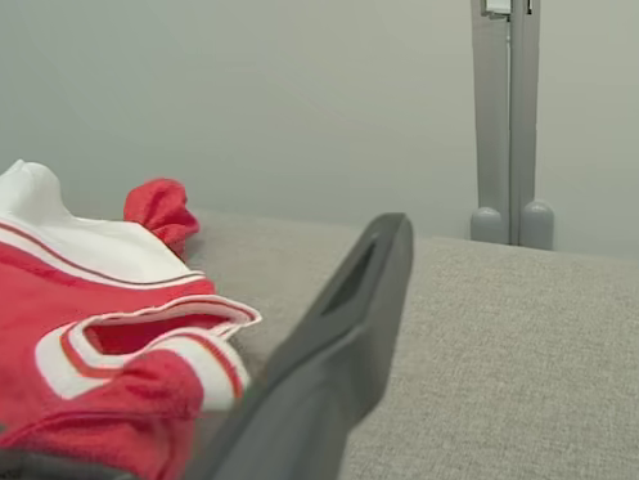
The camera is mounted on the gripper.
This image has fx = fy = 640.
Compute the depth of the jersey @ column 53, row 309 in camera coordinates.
30.8 centimetres
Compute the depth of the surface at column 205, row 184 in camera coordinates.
86.3 centimetres
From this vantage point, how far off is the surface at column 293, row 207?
82.8 centimetres
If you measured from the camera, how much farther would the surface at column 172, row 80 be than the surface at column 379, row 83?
10.7 centimetres
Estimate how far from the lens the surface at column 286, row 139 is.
78.4 centimetres
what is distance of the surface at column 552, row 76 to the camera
62.6 centimetres
